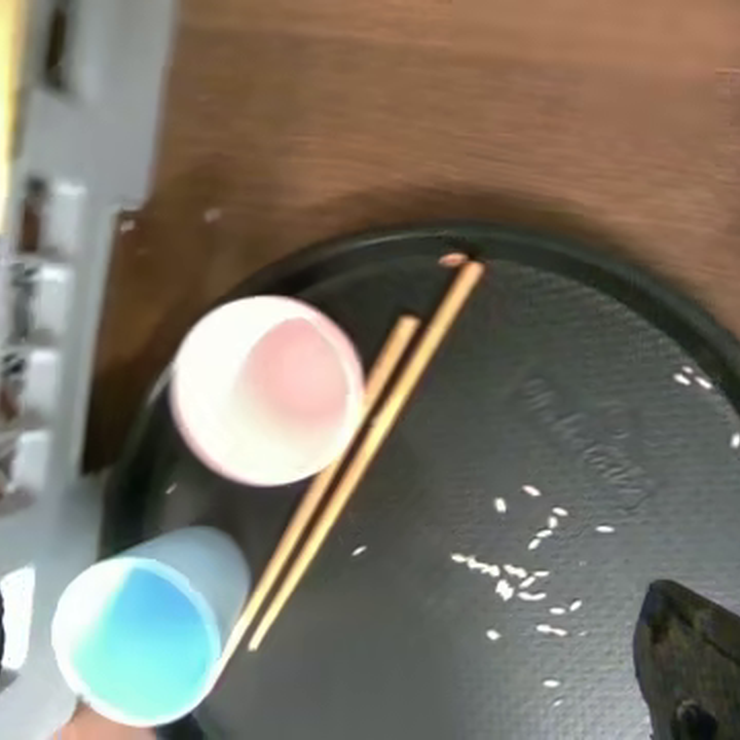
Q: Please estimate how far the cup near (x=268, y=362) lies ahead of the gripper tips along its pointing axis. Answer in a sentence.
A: For the fingertips to be even with the cup near (x=268, y=362), the arm must advance 22.0 cm.
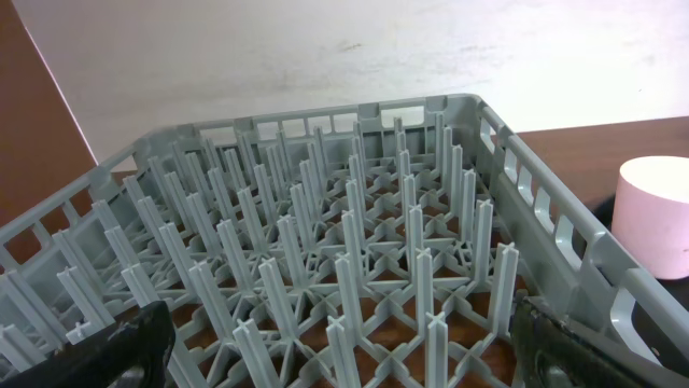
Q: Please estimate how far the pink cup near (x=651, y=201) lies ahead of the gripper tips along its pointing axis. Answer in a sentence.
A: For the fingertips to be even with the pink cup near (x=651, y=201), the arm must advance 16.3 cm.
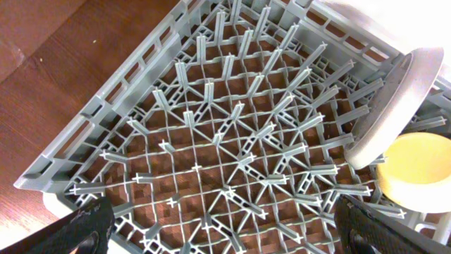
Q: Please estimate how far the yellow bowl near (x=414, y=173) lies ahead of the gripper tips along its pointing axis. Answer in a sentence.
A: For the fingertips to be even with the yellow bowl near (x=414, y=173), the arm must advance 18.5 cm.
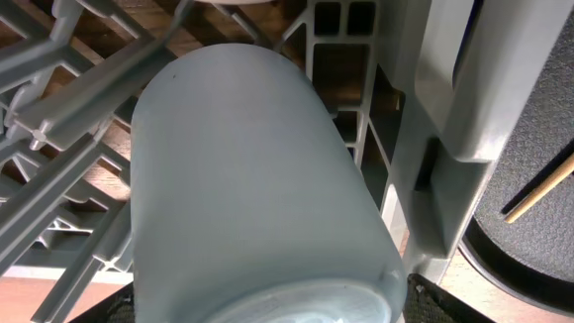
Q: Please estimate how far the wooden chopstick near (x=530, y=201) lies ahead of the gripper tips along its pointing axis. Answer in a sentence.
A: For the fingertips to be even with the wooden chopstick near (x=530, y=201), the arm must advance 9.4 cm.
